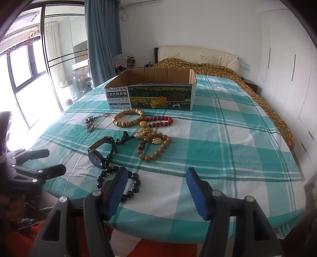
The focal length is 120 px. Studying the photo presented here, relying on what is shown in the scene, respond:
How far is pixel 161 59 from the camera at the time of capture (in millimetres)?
2090

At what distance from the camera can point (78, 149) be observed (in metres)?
0.258

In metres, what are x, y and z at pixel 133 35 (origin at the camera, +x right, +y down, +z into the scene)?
(-0.501, -2.220, 1.932)

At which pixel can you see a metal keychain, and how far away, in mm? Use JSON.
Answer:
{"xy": [90, 122], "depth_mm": 328}

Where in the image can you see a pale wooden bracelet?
(127, 117)

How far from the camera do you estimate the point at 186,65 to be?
1.886 meters

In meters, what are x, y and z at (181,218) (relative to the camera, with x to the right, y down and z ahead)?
(0.035, 0.116, 0.141)

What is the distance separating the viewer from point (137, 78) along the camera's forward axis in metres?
0.496

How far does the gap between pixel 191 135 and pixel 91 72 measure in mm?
1950

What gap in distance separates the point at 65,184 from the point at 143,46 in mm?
2799

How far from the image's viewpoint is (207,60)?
1.844 m

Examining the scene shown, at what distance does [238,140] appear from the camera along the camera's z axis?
0.812ft

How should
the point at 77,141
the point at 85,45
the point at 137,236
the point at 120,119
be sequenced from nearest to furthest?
the point at 137,236 < the point at 77,141 < the point at 120,119 < the point at 85,45

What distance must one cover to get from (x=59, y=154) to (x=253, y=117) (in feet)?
1.972

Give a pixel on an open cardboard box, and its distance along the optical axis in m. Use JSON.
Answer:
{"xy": [150, 95], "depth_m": 0.337}

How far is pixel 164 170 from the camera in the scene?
8.13 inches

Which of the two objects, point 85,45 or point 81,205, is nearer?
point 81,205

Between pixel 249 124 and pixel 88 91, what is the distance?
2628mm

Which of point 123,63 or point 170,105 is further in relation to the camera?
point 123,63

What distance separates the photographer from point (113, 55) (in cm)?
206.3

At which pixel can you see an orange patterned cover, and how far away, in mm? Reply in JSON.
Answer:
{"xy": [208, 65], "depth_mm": 1834}

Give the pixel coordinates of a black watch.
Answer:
[102, 151]

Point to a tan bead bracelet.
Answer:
(156,149)
